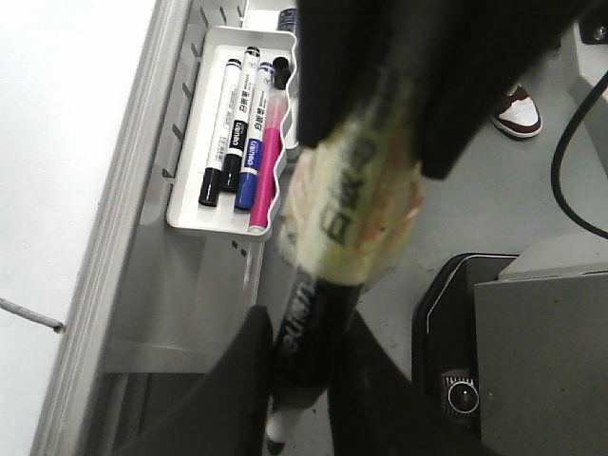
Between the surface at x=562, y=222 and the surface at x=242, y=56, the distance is 88.2cm.
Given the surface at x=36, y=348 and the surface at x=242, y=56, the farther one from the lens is the surface at x=242, y=56.
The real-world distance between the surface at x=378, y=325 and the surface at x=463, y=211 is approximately 32.5cm.
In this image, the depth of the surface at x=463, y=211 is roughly 107.4cm.
